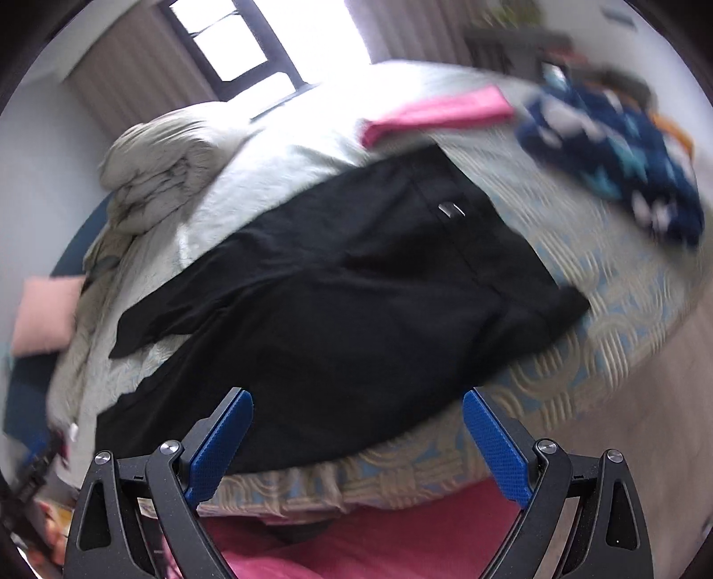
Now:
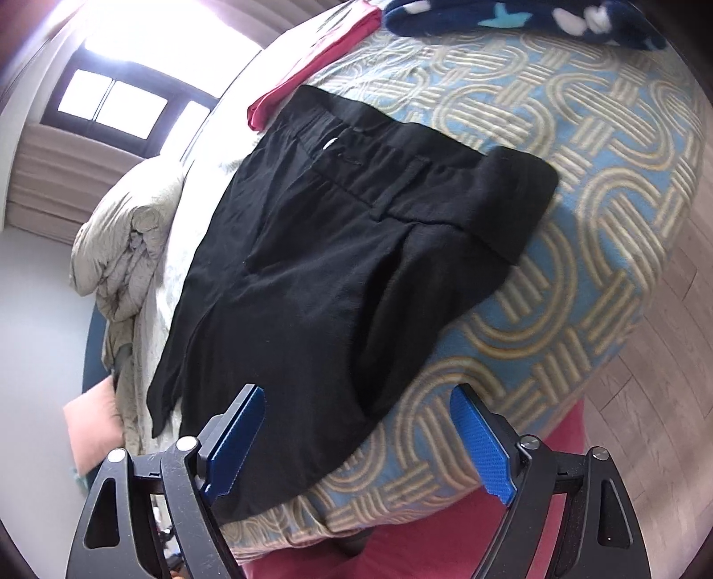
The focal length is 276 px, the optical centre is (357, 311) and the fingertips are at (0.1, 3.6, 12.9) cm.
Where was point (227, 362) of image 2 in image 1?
[290, 328]
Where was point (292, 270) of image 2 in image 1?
[396, 285]
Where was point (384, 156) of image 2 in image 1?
[491, 241]
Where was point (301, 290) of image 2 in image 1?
[405, 304]
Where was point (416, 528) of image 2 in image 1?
[405, 518]
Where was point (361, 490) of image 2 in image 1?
[395, 466]
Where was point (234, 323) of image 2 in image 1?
[313, 299]
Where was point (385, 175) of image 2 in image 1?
[492, 258]
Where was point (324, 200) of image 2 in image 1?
[438, 248]
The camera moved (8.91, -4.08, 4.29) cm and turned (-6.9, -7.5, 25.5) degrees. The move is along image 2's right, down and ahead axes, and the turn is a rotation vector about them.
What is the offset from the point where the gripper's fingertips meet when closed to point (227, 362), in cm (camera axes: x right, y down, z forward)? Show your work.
Same point in image 1: (290, 328)
Lens distortion: too large to triangulate
Depth ~ 22.4 cm
Right of the camera ~ -11.6 cm
Down from the camera ~ 4.5 cm
From the fingertips = (right, down, depth) - fingertips = (-11.6, 4.5, 22.4) - (0.1, 3.6, 12.9) = (-11.7, 0.9, 9.5) cm
Between the fingers? no
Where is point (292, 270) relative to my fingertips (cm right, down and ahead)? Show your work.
Same point in image 1: (396, 285)
Lens distortion: small
Corrected for the turn = (396, 285) rotated by (6.9, 7.5, -25.5) degrees = (410, 228)
Shift in x = 410 - 292 = 118 px
Pixels from centre = 410 - 357 = 53 px
Depth = (focal length * move right - pixels from centre * move ahead) / shift = (276 * 8.91 - 53 * 4.29) / 118 = (2459.16 - 227.37) / 118 = 2231.79 / 118 = 18.9 cm
Right of the camera ~ -4.6 cm
Down from the camera ~ -2.9 cm
From the fingertips = (right, down, depth) - fingertips = (-4.6, -2.9, 18.9) - (0.1, 3.6, 12.9) = (-4.7, -6.5, 6.0) cm
Between the fingers? no
